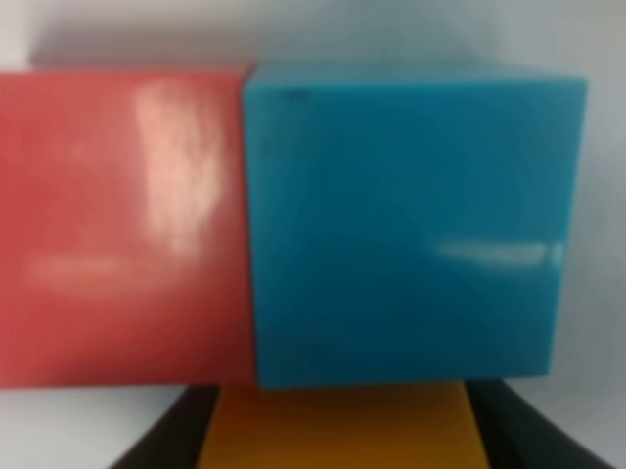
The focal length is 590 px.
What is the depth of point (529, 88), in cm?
7.4
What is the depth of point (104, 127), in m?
0.076
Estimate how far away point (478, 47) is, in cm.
11.9
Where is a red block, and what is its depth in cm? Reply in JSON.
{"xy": [124, 263], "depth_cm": 8.2}
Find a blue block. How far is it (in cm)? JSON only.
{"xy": [366, 153], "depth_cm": 7.7}
